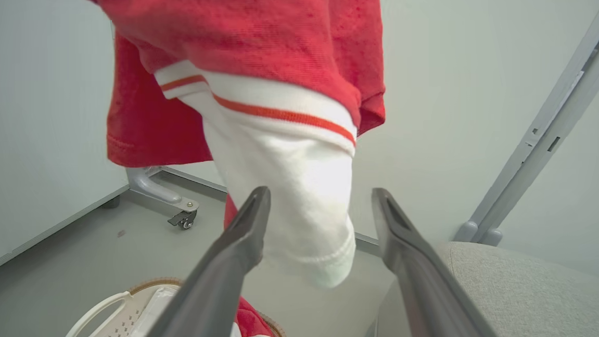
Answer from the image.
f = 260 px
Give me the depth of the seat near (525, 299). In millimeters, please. 290
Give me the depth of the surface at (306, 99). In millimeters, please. 111
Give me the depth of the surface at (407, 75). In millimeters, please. 551
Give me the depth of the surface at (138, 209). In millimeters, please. 797
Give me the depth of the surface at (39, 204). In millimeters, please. 535
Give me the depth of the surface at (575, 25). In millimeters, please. 429
